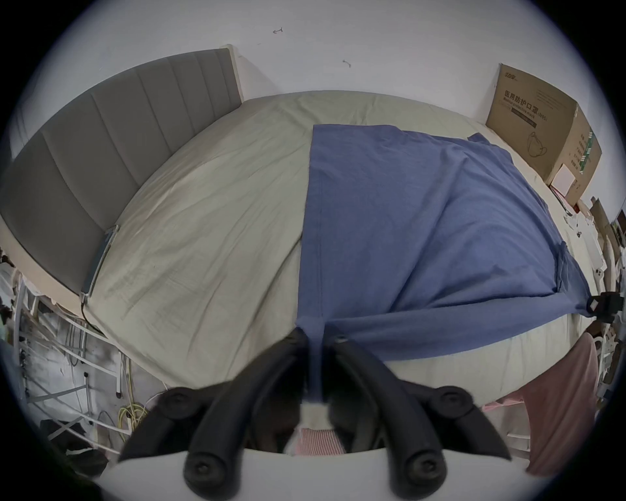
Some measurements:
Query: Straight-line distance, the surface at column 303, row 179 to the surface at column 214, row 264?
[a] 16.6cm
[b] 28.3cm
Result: a
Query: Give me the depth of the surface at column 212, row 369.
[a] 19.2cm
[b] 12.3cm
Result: b
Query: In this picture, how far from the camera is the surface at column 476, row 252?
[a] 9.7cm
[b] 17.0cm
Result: b
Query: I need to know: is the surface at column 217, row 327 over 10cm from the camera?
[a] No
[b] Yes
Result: b
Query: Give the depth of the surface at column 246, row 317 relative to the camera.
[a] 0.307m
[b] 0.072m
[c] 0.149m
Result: c
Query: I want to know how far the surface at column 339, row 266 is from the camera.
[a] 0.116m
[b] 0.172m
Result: b
